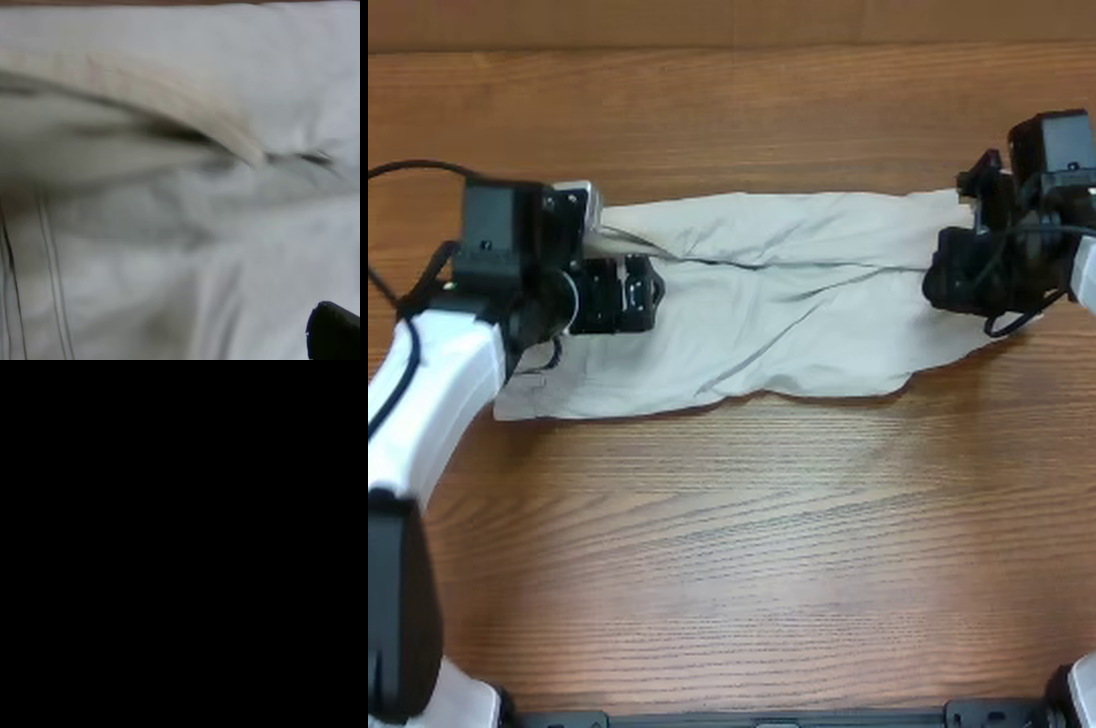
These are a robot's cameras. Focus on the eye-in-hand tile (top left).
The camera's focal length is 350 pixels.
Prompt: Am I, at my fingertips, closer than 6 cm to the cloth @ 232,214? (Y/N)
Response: N

